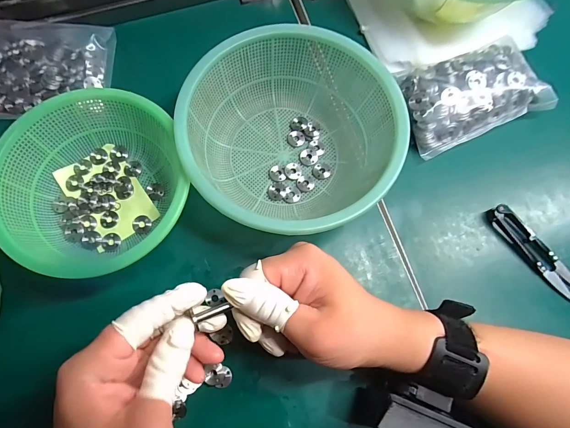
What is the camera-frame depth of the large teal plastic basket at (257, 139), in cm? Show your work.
Edges: (173, 129), (410, 129)
True size parallel to the image plane ≈ 21.5 cm
Apparent size = 410 - 173 = 237 px
Focal length ≈ 320 px
Depth = focal length · true size / apparent size = 320 · 21.5 / 237 = 29.0 cm
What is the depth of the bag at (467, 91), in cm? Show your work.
Edges: (415, 143), (552, 86)
True size parallel to the image plane ≈ 14.9 cm
Apparent size = √((552 - 415)² + (143 - 86)²) = 148 px
Depth = focal length · true size / apparent size = 320 · 14.9 / 148 = 32.2 cm
